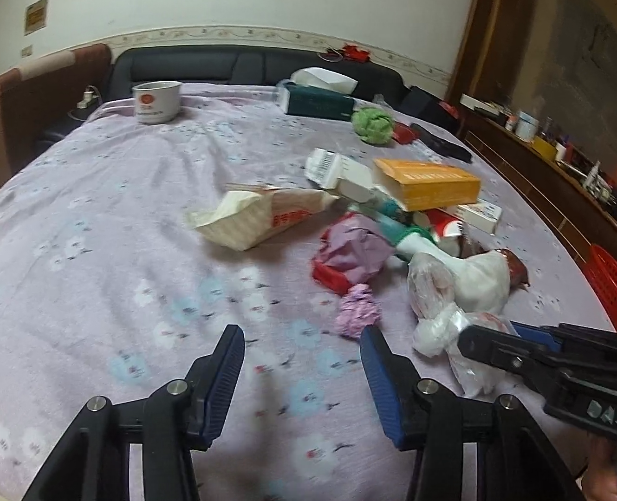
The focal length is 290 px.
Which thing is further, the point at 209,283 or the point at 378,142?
the point at 378,142

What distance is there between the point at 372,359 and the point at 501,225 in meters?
0.38

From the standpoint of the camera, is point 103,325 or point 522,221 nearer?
point 103,325

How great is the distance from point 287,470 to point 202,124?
0.46m

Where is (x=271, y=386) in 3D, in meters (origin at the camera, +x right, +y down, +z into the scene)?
(-0.019, 0.071, 0.137)

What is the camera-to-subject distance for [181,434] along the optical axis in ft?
0.18

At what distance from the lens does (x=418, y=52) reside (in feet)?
4.73

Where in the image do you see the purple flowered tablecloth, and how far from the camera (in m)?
(73, 274), 0.154 m

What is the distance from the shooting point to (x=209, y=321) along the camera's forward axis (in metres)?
0.16

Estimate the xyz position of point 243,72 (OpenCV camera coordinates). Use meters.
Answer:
(-0.347, -0.965, 1.299)

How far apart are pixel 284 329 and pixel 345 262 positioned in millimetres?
59

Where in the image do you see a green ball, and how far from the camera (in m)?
(372, 123), 0.454 m

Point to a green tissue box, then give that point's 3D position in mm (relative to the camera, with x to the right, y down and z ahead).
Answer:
(321, 104), at (27, -290, 516)

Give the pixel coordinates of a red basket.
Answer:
(616, 283)

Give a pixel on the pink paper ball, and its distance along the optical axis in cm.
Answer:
(358, 311), 16.2 cm

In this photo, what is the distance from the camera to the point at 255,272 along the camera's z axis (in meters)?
0.20

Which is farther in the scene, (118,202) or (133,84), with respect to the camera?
(133,84)

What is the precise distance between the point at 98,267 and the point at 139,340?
0.242 ft

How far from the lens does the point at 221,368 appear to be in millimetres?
84

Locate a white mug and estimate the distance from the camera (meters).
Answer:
[157,102], 0.368 meters

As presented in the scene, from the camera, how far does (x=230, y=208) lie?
0.18m

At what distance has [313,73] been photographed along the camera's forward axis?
51.9 cm

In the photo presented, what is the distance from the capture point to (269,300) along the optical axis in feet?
0.59
